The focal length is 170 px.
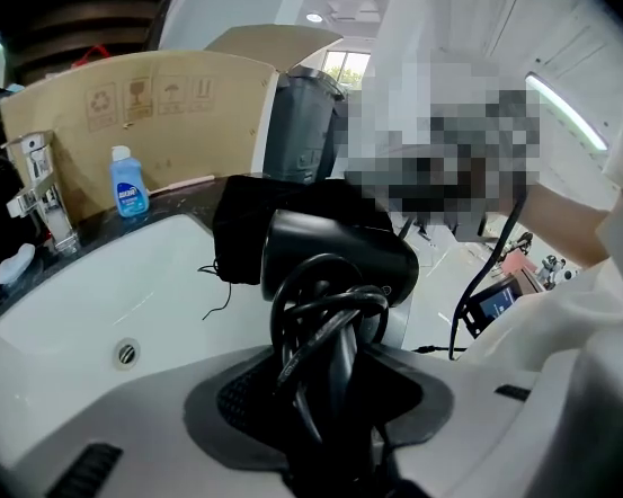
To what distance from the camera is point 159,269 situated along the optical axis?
7.19 inches

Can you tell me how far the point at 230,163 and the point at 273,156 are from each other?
0.57 metres

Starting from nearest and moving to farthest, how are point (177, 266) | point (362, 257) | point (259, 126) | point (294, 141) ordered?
point (362, 257) < point (177, 266) < point (259, 126) < point (294, 141)

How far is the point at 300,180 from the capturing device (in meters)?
1.09

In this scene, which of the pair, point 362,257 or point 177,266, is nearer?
point 362,257

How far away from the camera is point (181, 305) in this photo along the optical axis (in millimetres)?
177

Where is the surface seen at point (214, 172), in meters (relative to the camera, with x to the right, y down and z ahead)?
(-0.242, -0.194, 0.382)

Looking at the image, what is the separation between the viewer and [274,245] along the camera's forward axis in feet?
0.38

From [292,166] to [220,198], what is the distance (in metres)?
0.76

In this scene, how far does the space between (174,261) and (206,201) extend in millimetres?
146

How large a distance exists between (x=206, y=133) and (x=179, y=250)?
26.7 centimetres

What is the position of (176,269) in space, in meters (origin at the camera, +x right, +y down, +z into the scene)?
(-0.182, 0.025, 0.195)

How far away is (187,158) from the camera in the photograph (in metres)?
0.30

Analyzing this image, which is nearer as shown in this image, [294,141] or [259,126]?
[259,126]

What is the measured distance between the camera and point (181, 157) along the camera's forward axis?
28.9 centimetres

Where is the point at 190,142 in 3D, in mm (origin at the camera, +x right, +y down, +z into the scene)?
(-248, -224, 284)

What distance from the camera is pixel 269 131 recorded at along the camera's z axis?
815mm

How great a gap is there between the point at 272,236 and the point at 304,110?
1006 mm

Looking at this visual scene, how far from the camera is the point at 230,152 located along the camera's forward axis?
0.38 metres

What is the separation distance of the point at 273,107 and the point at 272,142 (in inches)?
7.24

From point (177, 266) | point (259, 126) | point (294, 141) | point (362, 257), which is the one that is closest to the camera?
point (362, 257)

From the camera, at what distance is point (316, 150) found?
107.2 cm
